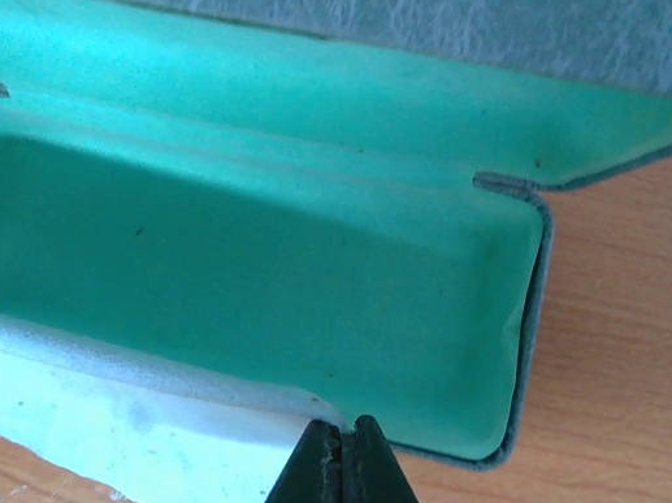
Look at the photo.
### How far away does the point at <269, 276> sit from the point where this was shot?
approx. 5.4 inches

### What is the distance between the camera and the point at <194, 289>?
approx. 5.5 inches

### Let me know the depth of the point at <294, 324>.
approx. 5.4 inches

